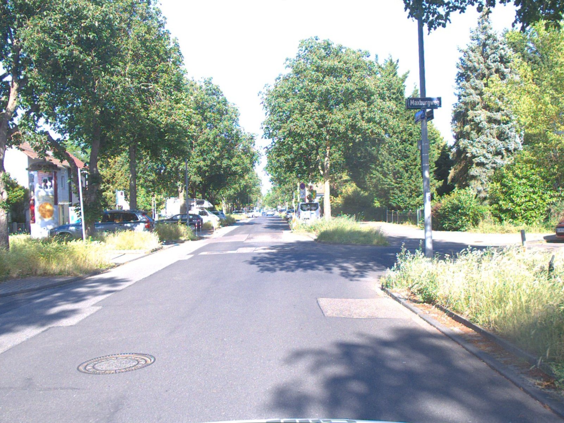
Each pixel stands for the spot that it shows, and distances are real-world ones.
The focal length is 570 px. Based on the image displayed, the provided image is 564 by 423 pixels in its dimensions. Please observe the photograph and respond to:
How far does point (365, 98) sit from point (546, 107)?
40.2 feet

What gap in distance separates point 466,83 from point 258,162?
18.8m

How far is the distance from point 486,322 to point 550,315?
1.34 metres

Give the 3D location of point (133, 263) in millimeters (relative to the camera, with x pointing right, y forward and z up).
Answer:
(-4970, 19089, -1646)

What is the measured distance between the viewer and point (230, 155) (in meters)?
51.5

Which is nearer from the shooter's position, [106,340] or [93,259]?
[106,340]

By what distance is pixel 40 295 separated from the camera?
11376 mm

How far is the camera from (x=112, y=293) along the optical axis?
439 inches

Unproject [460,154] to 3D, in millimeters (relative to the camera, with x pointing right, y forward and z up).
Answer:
(15072, 47926, 4607)

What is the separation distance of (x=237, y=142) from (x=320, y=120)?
19.5m

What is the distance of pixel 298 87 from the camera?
34.0 meters

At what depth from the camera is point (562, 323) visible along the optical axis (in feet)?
17.5

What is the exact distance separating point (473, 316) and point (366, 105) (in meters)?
28.5

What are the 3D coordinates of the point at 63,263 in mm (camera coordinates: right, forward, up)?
(-5916, 15402, -1350)

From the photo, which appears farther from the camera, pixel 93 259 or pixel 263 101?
pixel 263 101

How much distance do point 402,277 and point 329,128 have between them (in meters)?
23.7

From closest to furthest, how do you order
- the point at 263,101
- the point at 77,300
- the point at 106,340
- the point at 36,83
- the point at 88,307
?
the point at 106,340 < the point at 88,307 < the point at 77,300 < the point at 36,83 < the point at 263,101

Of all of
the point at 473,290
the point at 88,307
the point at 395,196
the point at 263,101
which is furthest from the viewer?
the point at 395,196

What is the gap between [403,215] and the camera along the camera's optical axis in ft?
131

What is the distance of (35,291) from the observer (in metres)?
12.4

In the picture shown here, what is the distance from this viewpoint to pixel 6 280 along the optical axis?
13685 mm

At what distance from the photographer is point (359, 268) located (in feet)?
48.8

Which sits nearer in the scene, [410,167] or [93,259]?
[93,259]
